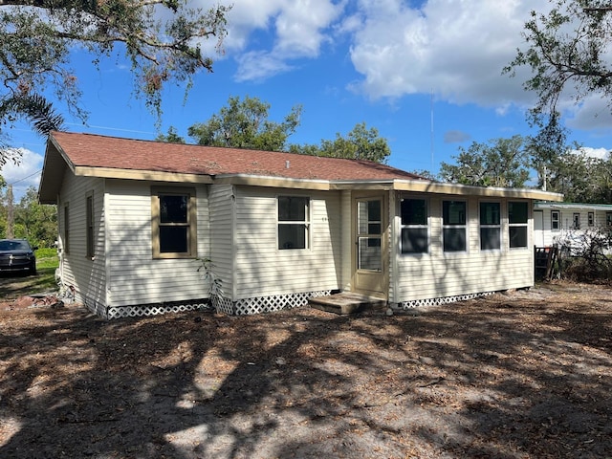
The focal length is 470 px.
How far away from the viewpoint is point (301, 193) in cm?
996

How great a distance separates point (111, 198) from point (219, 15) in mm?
7103

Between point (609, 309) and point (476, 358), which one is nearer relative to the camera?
point (476, 358)

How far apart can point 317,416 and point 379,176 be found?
9190mm

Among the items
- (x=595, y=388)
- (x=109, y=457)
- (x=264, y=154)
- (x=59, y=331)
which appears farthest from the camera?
(x=264, y=154)

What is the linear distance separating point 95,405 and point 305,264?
583 centimetres

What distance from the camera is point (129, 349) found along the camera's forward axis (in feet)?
22.0

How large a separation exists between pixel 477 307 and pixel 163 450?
26.2 ft

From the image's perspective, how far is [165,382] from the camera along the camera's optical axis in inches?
209

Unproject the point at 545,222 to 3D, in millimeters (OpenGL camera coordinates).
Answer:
(12837, 384, -25062)

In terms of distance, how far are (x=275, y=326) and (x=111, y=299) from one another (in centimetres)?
314

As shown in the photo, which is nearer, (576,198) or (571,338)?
(571,338)

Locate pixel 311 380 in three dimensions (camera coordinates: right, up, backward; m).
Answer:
(0.06, -1.73, -5.36)

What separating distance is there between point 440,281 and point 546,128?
682 cm

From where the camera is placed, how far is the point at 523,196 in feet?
38.4

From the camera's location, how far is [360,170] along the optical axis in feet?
44.1

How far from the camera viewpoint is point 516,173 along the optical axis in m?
51.6

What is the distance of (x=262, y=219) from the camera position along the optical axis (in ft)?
30.8

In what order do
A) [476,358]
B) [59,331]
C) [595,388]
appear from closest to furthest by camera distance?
[595,388] < [476,358] < [59,331]

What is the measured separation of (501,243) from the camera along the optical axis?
38.4ft

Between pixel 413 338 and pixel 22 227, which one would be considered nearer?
pixel 413 338

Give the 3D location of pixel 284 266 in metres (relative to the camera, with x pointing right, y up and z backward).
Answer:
(-0.44, -0.76, -9.66)

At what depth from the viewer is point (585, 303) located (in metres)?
10.4
